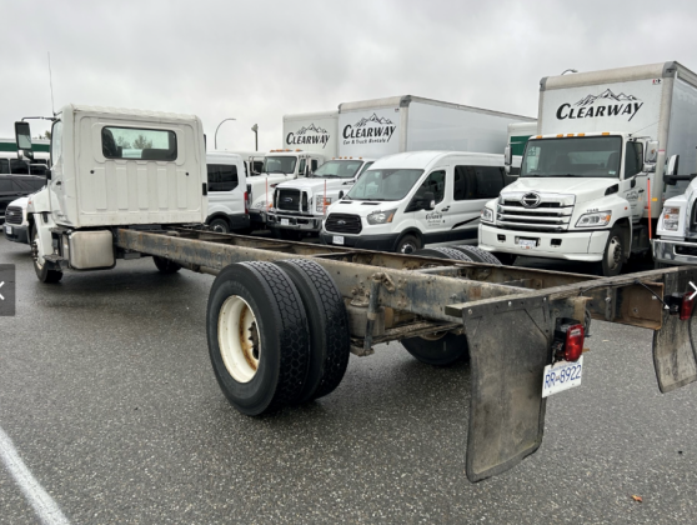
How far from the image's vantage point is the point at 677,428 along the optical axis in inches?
149

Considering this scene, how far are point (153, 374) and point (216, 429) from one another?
134 cm

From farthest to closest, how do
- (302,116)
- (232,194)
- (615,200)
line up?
(302,116) > (232,194) > (615,200)

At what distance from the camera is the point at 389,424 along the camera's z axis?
12.5ft

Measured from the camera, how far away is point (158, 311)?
7.12 metres

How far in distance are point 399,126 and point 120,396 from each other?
1087 cm

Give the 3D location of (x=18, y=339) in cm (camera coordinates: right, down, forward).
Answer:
(-335, 78, 580)

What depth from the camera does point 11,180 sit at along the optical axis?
17.0m

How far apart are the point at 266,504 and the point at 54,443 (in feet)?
4.98

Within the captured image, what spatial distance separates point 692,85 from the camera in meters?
10.6

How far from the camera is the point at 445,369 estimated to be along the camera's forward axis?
491cm

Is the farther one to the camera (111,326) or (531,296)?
(111,326)

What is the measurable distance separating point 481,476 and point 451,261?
7.70 feet

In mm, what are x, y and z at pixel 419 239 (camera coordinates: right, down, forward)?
(1342, -439, 10922)

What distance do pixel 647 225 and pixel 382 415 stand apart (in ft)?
27.1

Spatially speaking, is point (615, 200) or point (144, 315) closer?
point (144, 315)

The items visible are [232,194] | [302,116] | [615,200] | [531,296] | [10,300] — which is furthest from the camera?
[302,116]

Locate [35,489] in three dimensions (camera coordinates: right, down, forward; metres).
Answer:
(-1.62, 1.17, 2.95)

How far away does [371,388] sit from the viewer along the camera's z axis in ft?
14.7

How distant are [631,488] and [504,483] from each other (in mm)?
669

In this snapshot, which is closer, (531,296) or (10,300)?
(531,296)

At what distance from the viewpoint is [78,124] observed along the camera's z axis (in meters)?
7.41

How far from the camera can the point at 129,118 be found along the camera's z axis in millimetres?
7847
